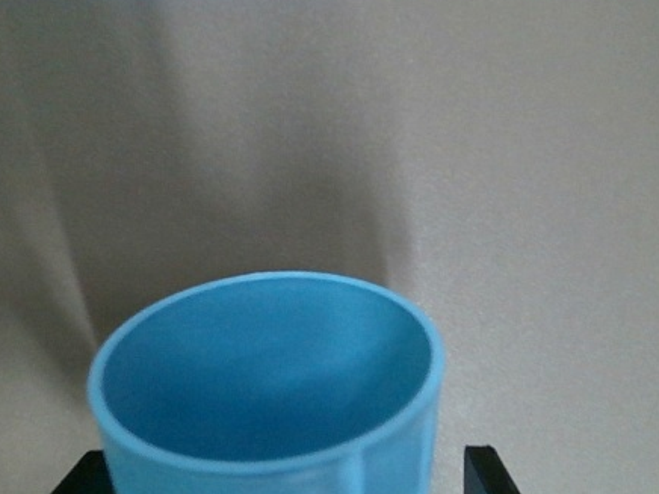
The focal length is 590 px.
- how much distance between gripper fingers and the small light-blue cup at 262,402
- about 1.8 cm
